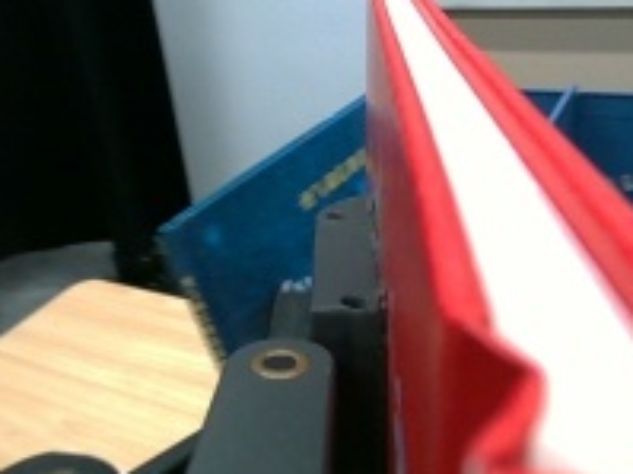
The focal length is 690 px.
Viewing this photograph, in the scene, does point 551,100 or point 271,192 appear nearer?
point 271,192

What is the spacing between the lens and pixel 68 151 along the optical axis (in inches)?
71.04

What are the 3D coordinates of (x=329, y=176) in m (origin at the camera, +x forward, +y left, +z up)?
(0.293, -0.006, 0.026)

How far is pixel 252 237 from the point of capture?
0.834 feet

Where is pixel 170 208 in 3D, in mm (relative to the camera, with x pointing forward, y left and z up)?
(1819, 377, 76)

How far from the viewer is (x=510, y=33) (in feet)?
4.736

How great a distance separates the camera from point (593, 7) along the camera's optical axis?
1.338m

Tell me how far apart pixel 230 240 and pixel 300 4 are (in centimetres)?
149.9

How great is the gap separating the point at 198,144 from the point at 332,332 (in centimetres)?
199.6

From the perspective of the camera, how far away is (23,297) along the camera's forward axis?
6.290 feet

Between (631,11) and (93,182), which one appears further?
(93,182)

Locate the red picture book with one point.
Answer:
(507, 291)

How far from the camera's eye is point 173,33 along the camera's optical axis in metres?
1.875

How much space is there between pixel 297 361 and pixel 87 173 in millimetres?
1831

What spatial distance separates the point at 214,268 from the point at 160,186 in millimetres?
1599

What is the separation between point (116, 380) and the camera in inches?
24.89

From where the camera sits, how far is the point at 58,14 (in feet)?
5.093

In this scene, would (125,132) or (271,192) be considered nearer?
(271,192)
